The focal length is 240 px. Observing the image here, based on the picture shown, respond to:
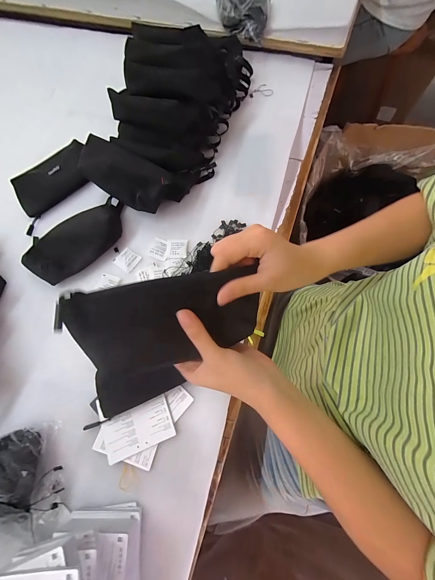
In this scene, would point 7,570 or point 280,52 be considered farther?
point 280,52

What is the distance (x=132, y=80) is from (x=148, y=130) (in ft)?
0.26

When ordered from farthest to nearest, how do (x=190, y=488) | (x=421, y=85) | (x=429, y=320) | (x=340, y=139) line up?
1. (x=421, y=85)
2. (x=340, y=139)
3. (x=190, y=488)
4. (x=429, y=320)

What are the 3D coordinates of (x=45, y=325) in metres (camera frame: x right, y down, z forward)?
(-0.295, 0.060, 0.417)

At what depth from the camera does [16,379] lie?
0.38m

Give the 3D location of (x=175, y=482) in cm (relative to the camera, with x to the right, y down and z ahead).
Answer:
(-5.8, 26.6, 33.6)

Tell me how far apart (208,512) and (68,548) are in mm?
163

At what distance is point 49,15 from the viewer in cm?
70.4

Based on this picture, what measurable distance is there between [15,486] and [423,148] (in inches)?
50.20

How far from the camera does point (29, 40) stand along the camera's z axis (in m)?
0.71

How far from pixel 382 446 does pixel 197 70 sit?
1.954 ft

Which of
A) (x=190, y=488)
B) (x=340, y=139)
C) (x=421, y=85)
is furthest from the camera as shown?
(x=421, y=85)

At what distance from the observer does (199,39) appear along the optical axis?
0.44 meters

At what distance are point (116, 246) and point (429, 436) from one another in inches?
19.54

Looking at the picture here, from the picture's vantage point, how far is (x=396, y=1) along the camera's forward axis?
763mm

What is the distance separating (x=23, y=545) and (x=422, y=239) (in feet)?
1.98

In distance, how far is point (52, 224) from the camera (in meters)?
0.50

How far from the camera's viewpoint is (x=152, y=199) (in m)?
0.45

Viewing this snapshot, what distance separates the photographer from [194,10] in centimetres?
64.6

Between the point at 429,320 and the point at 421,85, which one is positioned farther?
the point at 421,85

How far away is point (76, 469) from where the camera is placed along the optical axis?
341 millimetres

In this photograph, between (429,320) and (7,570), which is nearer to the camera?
(429,320)

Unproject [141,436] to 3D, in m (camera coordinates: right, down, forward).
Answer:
(-0.109, 0.211, 0.350)
